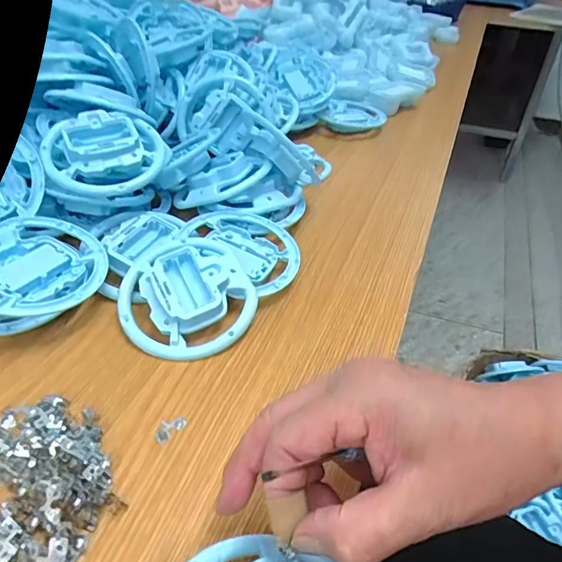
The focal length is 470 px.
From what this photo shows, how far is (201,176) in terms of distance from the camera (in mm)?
455

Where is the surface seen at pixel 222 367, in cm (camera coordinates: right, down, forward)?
(-4.1, 6.1, 33.6)

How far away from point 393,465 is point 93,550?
0.523 feet

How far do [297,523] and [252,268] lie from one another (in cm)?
23.2

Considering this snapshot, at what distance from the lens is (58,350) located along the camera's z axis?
344 mm

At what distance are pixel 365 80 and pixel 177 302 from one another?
574mm

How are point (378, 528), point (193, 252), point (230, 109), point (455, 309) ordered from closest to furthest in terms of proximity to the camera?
point (378, 528) < point (193, 252) < point (230, 109) < point (455, 309)

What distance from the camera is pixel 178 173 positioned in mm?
454

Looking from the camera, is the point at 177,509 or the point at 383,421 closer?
the point at 383,421

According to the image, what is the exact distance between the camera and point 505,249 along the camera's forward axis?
173.4 cm

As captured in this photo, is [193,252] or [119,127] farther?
[119,127]

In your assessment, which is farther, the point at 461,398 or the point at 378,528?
the point at 461,398

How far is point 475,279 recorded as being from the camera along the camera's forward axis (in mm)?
1625

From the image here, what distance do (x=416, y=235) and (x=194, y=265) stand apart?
0.780 ft

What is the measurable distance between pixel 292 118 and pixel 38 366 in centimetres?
44.6

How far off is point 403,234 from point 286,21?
51.2cm

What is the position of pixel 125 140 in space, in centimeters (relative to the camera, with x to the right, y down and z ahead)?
(-13.6, -12.3, 41.5)

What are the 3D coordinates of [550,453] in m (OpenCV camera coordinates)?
(0.109, 0.070, 0.193)

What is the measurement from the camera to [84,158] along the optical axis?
0.404m

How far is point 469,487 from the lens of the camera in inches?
7.30

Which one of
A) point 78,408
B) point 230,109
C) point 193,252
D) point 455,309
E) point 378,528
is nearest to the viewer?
point 378,528

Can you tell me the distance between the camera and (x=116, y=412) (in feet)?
0.996

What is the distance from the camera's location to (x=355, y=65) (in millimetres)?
785
